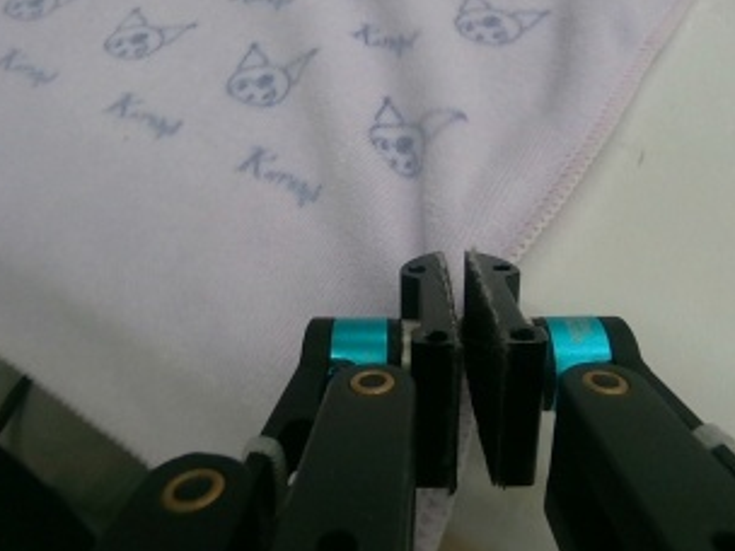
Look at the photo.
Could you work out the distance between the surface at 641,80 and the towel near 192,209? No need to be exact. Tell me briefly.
~128 mm
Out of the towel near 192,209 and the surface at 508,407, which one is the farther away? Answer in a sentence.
The towel near 192,209 lies farther out.
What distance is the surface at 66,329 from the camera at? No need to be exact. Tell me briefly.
Around 124 mm.
